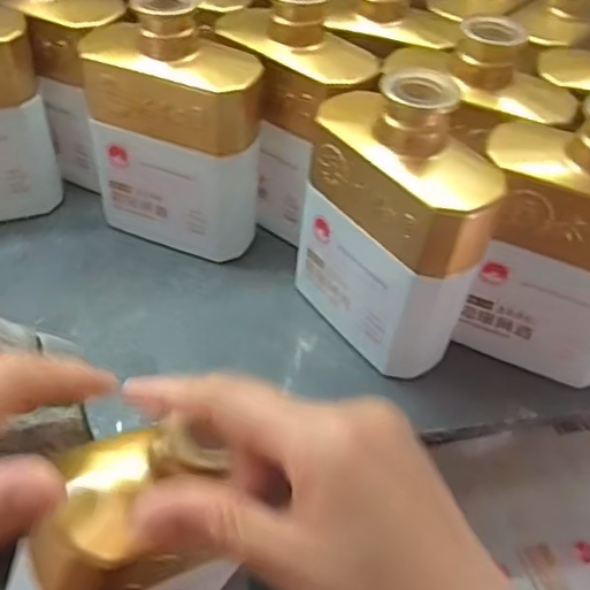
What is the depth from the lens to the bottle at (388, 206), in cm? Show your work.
Edges: (428, 71), (384, 376)
Real size parallel to the image plane ≈ 17.7 cm
Apparent size = √((428 - 384)² + (376 - 71)²) = 308 px
Focal length ≈ 650 px
Distance from the camera = focal length · real size / apparent size = 650 · 17.7 / 308 = 37.4 cm
